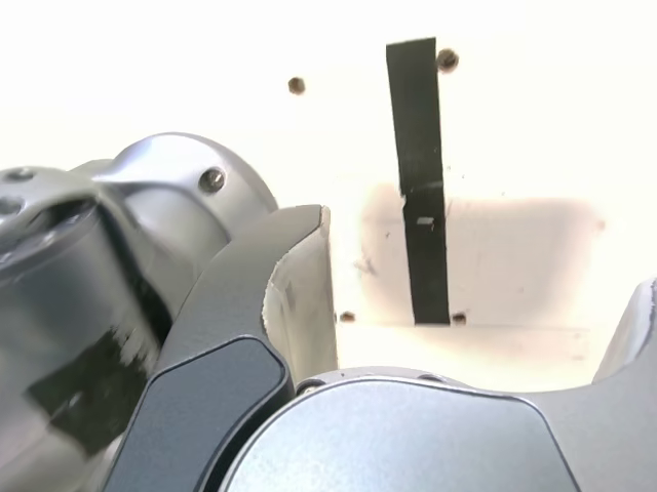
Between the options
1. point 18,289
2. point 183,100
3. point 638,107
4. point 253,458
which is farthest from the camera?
point 183,100

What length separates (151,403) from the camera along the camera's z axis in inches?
2.58

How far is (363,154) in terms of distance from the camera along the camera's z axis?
18.9 cm

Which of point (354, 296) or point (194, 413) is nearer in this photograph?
point (194, 413)

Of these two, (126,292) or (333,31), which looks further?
(333,31)

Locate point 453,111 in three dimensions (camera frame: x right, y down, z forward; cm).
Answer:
(5.4, -5.8, 17.0)

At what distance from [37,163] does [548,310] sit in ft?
0.995

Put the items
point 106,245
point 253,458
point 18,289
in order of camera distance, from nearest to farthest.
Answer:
point 253,458
point 18,289
point 106,245

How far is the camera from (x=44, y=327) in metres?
0.111

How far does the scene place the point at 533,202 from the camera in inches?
7.15

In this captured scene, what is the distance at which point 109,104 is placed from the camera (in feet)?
0.677

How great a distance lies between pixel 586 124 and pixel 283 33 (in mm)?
130

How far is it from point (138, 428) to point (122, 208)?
0.095 metres

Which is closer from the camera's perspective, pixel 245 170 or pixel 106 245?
pixel 106 245

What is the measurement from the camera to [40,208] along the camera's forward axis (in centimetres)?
11.0

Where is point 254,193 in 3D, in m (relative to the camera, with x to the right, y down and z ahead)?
(-0.036, -0.027, 0.203)

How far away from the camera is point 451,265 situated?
0.209 metres

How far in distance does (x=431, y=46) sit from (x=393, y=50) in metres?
0.015

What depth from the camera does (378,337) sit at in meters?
0.249

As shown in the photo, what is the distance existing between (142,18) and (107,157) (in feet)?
0.262

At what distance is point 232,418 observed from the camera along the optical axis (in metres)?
0.062

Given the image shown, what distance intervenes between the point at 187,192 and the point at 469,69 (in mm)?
136

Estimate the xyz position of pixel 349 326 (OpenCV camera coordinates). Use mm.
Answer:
(15, 50, 250)
